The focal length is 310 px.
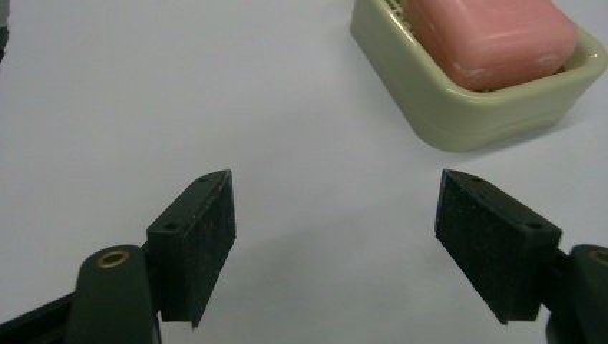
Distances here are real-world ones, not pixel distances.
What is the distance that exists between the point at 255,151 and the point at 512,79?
0.127 meters

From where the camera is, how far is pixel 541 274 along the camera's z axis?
0.067 metres

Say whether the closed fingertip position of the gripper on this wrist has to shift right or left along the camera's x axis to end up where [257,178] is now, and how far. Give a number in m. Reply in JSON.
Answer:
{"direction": "left", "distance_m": 0.032}

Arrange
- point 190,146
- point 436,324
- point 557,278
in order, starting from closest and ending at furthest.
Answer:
point 557,278 → point 436,324 → point 190,146

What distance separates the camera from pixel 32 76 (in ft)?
0.636

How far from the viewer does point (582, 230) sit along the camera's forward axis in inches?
5.22

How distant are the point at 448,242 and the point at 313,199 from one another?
0.211ft

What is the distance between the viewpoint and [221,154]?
0.159 metres

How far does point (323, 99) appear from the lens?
0.175m

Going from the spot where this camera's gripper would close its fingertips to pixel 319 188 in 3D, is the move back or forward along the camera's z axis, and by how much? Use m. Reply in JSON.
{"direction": "forward", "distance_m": 0.034}

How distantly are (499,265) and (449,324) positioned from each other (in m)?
0.056

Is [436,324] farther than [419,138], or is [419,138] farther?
[419,138]

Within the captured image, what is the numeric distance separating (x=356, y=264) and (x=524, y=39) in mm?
121

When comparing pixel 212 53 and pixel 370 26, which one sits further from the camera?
pixel 212 53

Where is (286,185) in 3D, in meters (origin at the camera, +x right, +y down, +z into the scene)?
(-0.009, 0.006, 0.149)

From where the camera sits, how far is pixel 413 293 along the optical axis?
123 millimetres

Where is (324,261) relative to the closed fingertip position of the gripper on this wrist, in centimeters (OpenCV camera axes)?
(-0.1, 3.0, 1.7)

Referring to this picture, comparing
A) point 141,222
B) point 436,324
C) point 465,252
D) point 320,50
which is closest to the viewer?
point 465,252

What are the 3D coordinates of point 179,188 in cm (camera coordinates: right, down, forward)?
(-6.0, 0.8, 15.0)

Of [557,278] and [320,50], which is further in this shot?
[320,50]

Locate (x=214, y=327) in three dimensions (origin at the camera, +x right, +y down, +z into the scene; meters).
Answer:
(-0.035, 0.060, 0.119)

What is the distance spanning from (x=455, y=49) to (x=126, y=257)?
0.478 feet

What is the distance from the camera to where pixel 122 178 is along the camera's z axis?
154mm

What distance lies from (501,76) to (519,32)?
0.062 ft

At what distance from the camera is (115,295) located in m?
0.054

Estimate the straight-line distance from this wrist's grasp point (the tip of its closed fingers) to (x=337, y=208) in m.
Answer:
0.030

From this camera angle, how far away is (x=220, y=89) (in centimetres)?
18.2
